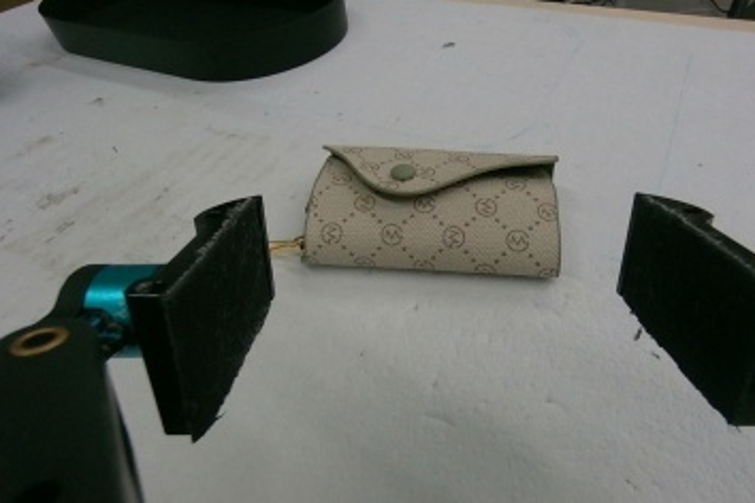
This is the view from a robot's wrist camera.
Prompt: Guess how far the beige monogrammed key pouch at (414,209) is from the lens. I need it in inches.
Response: 7.2 in

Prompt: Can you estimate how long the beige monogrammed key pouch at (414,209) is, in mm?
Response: 98 mm

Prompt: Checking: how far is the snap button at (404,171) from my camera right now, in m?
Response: 0.189 m

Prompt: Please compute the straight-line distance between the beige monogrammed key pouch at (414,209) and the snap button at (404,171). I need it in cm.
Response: 1.7 cm

